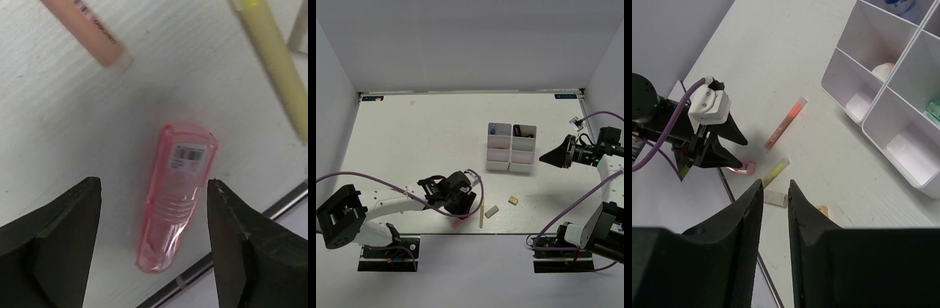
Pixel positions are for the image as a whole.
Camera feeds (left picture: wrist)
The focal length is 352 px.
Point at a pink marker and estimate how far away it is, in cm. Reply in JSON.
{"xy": [176, 198], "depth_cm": 16.6}
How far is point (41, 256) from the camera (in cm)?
8.0
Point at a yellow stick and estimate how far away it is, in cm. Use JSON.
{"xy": [274, 63], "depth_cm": 16.1}
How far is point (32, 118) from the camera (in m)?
0.151
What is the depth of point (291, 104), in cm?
17.2
